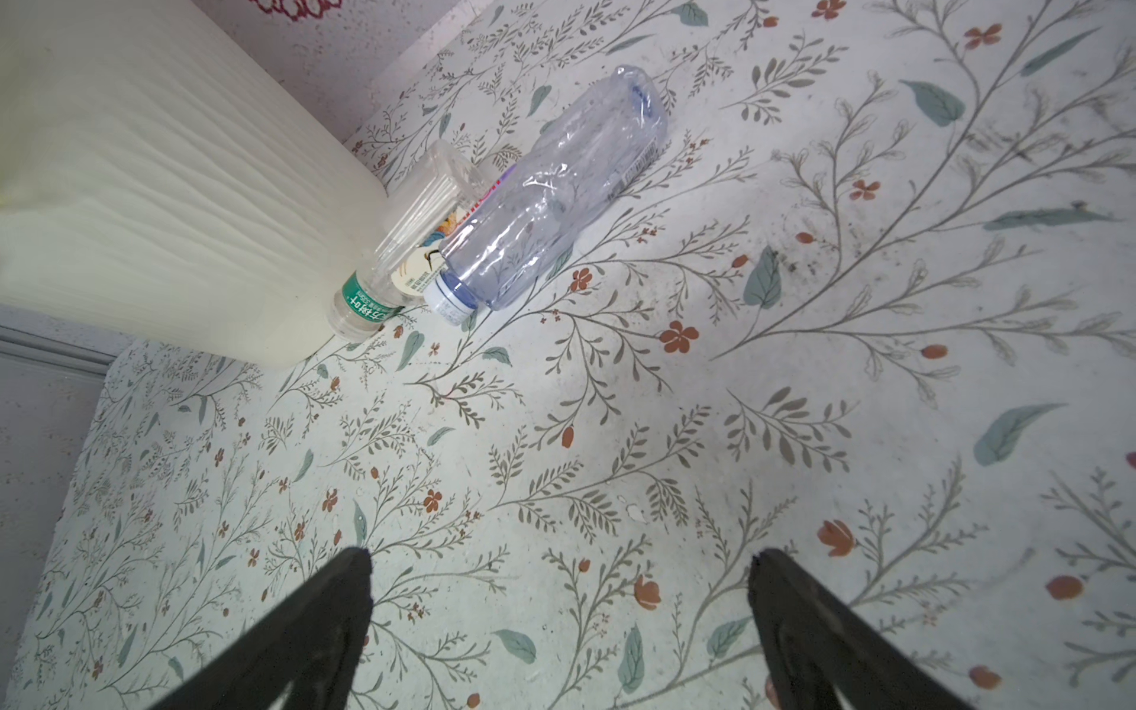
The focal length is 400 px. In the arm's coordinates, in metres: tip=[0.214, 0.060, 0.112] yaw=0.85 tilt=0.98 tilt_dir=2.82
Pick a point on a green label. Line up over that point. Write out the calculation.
Green label: at (368, 309)
Spot straight below the gripper: (677, 550)
Error right in the image ≈ -0.210 m
Error up in the image ≈ 0.155 m
Image right, in the arm's axes = (cos(yaw), sin(yaw)) = (cos(0.85), sin(0.85)) = (0.660, 0.751)
Image up, in the arm's axes = (-sin(yaw), cos(yaw)) = (-0.751, 0.660)
Move = error right * image right + error up * image up = -0.210 * (0.660, 0.751) + 0.155 * (-0.751, 0.660) = (-0.255, -0.055) m
Target = tip + move = (0.214, 0.060) + (-0.255, -0.055) = (-0.041, 0.005) m
Length of the move = sqrt((-0.255)^2 + (-0.055)^2) = 0.261 m
Lined up before moving (within 0.02 m)? 0.261 >= 0.02, so no
